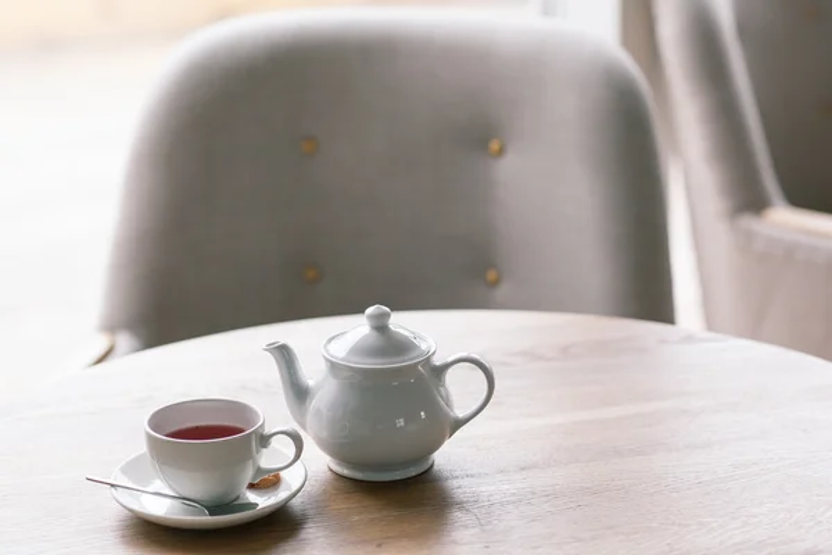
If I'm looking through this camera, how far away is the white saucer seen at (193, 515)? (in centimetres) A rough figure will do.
134
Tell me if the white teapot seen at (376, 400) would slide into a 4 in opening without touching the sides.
No
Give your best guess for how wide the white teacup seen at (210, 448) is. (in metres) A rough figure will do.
0.08
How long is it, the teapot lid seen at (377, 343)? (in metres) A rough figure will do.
0.08
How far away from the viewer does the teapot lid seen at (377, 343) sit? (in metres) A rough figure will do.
1.40
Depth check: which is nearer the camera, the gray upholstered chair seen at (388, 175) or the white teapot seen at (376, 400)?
white teapot
